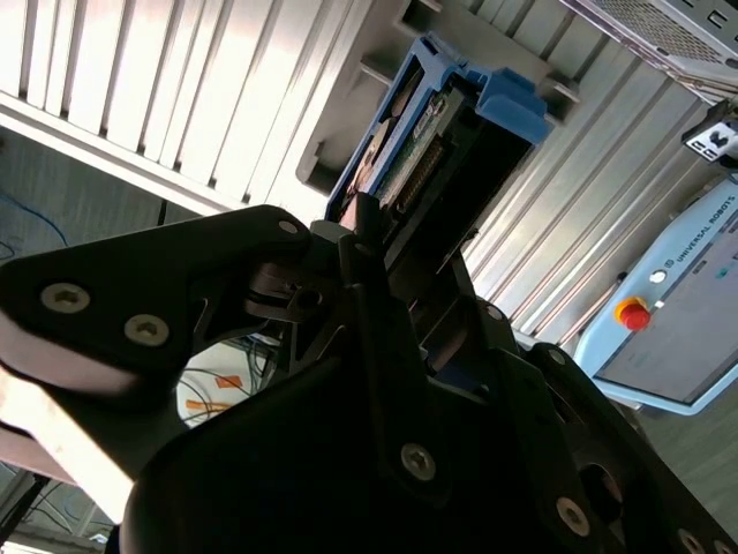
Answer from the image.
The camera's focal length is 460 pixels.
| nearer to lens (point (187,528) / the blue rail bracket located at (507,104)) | point (187,528) |
